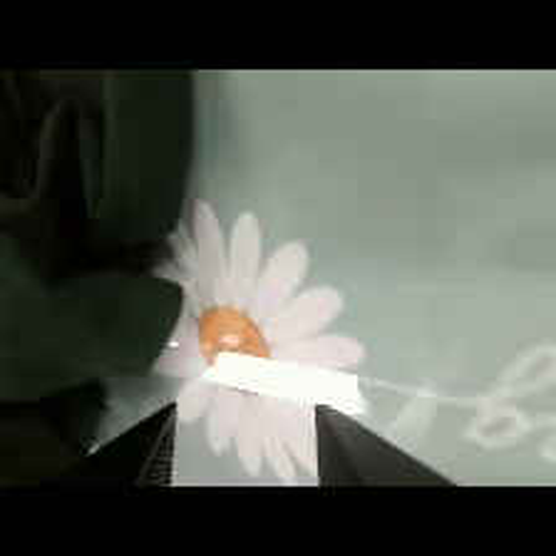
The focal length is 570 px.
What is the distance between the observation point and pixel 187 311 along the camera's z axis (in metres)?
0.27

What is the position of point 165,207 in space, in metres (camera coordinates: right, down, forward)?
(-0.031, -0.041, 0.232)

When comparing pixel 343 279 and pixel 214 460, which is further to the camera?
pixel 214 460

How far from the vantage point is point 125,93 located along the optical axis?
201mm

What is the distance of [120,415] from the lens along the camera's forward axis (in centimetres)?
34.4

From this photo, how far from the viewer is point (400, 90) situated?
6.57 inches

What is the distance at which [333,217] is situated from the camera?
197 mm

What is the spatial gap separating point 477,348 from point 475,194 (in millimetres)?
50

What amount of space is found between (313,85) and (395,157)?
3.5 cm

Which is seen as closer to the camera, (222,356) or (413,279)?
(413,279)

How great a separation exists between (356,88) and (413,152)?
27mm

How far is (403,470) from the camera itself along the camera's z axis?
0.14 m

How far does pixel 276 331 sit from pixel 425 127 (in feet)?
0.33

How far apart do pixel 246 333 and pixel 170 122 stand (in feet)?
0.30

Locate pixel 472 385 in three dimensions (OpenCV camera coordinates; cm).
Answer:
(7.7, 2.6, 19.0)

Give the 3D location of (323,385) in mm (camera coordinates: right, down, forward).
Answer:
(33, 31, 230)

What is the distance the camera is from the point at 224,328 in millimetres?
253

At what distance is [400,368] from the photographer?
0.20 metres

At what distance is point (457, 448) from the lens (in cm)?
20.3

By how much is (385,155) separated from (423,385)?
0.08 meters

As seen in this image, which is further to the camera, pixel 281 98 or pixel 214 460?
pixel 214 460
